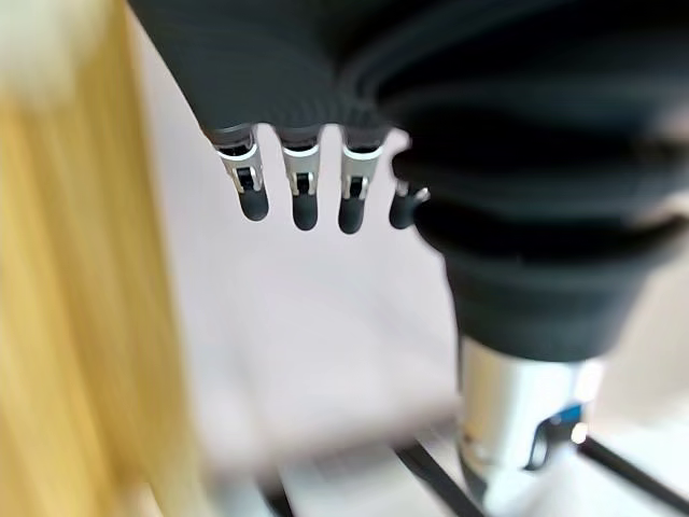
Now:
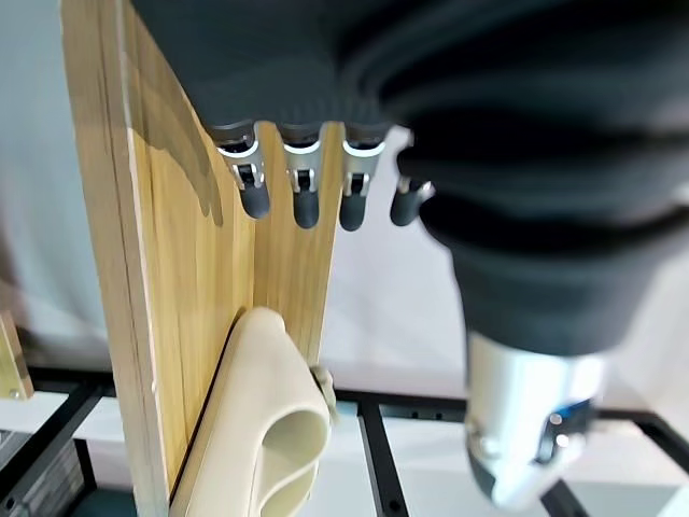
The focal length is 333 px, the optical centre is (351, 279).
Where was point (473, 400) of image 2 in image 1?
on the gripper
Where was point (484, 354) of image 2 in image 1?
on the gripper
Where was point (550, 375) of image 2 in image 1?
on the gripper
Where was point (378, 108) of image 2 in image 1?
on the gripper
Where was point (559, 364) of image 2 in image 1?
on the gripper
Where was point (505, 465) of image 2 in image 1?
on the gripper
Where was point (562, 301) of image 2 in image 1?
on the gripper
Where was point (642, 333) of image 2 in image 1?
hidden
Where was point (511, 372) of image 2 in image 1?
on the gripper
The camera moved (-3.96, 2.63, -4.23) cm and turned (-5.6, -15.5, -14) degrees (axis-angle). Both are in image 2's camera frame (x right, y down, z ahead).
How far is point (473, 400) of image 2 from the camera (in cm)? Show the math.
Same point in image 1: it moves with the camera, so can't triangulate
Depth by eye: about 8.7 cm
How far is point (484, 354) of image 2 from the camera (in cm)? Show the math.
Same point in image 1: it moves with the camera, so can't triangulate
Depth by eye: about 7.4 cm
